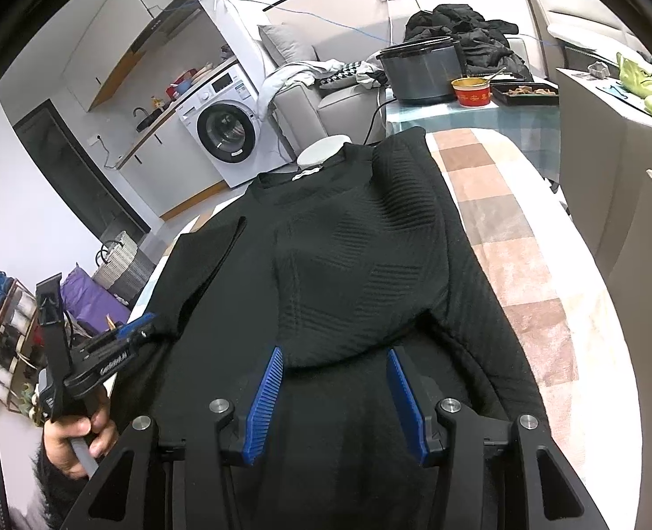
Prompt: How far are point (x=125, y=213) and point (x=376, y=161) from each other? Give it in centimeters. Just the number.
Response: 324

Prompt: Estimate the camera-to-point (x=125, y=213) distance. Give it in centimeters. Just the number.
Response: 247

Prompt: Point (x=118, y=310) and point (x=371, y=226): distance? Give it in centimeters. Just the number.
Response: 178

